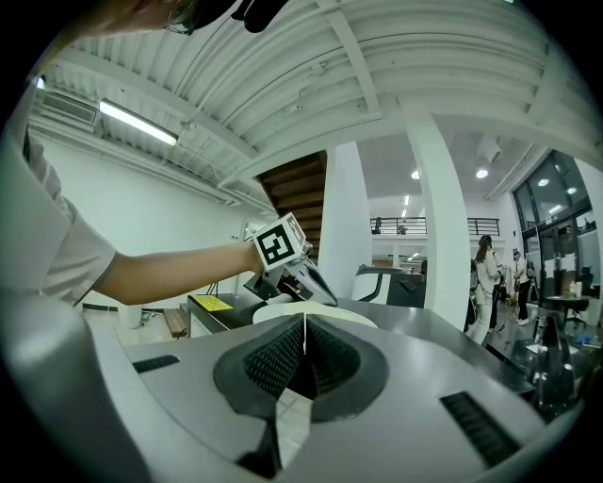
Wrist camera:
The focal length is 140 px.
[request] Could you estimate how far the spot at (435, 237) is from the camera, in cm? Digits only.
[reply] 71.3
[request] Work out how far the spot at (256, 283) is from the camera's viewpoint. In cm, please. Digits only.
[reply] 28.7
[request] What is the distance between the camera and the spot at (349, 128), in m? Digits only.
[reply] 1.345
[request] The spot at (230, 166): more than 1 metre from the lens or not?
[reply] Yes.
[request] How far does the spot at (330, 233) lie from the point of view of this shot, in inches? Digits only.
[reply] 57.1
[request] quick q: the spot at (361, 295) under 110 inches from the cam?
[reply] Yes.
